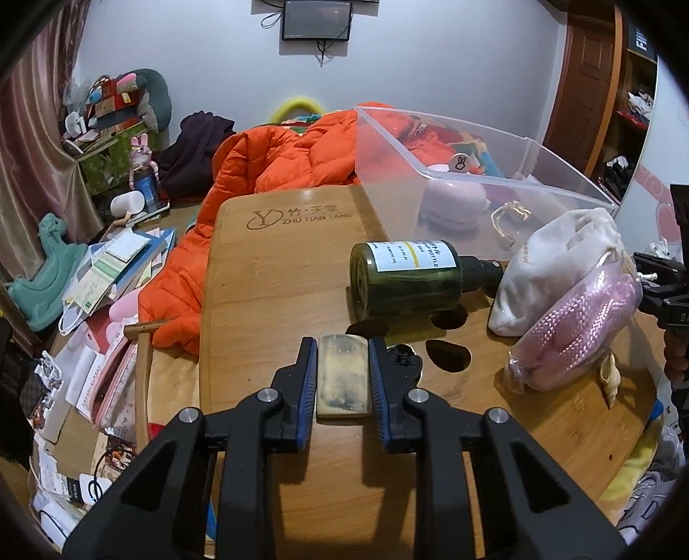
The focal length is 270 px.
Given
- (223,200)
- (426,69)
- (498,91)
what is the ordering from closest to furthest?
(223,200)
(426,69)
(498,91)

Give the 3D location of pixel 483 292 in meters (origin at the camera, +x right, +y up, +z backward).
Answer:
(0.097, -0.010, -0.167)

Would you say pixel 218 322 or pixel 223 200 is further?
pixel 223 200

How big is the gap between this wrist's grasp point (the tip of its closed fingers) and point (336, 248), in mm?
78

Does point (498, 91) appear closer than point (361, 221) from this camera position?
No

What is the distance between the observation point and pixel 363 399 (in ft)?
0.35

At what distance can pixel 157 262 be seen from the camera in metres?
0.51

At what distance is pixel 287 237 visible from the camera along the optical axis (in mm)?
190

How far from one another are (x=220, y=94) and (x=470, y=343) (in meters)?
1.84

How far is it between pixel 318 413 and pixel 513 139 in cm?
36.6

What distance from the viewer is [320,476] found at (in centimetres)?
9.1

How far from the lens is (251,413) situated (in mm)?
69

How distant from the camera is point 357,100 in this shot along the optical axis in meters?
1.48

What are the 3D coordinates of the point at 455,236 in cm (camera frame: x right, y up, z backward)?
(6.9, 2.6, -15.4)

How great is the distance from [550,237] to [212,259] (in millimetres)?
231

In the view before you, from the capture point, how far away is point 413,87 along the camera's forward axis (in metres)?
1.44

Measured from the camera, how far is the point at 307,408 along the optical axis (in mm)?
80

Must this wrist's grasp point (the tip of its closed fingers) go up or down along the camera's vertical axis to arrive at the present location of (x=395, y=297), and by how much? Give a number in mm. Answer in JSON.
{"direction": "up", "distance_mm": 26}

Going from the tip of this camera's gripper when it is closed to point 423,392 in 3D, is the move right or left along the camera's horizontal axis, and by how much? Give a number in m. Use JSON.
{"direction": "right", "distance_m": 0.026}

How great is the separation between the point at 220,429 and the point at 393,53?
194.2cm

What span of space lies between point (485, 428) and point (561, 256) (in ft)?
0.35

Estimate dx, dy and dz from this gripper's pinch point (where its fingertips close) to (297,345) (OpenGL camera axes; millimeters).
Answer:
(-24, 0, -4)

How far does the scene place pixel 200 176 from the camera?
711 mm

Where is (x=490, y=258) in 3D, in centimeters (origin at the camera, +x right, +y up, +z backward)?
(11.2, 1.5, -18.1)

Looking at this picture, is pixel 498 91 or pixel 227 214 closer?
pixel 227 214

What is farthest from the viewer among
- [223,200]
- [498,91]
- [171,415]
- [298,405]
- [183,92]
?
[498,91]

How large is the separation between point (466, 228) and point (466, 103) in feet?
6.85
